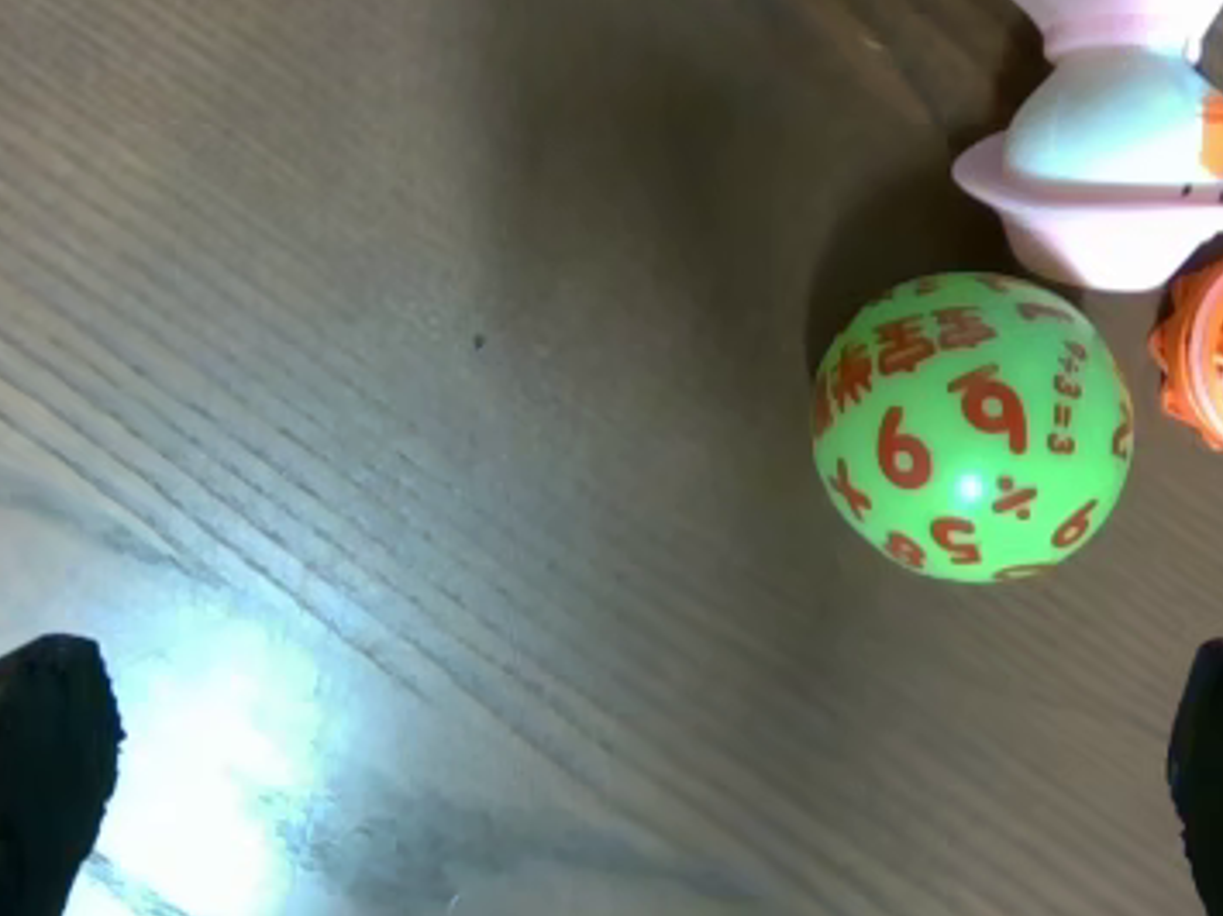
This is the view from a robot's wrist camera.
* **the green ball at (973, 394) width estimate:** 6 centimeters
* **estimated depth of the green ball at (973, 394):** 21 centimeters
